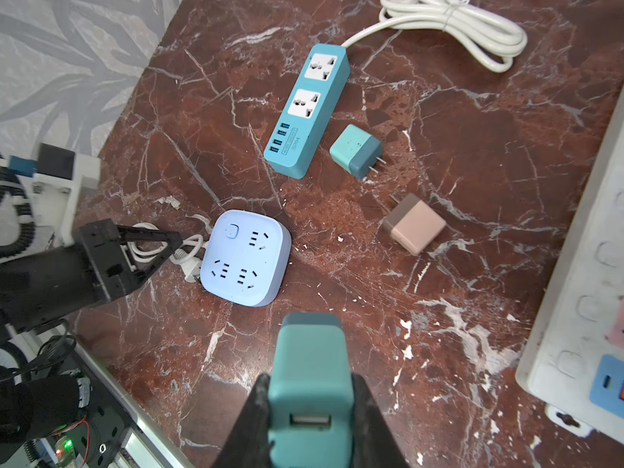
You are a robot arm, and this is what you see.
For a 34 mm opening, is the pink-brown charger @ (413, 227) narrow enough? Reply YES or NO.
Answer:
NO
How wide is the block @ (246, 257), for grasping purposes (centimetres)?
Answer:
10.3 cm
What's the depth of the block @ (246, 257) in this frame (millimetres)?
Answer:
303 mm
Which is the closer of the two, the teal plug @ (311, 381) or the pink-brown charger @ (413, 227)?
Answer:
The teal plug
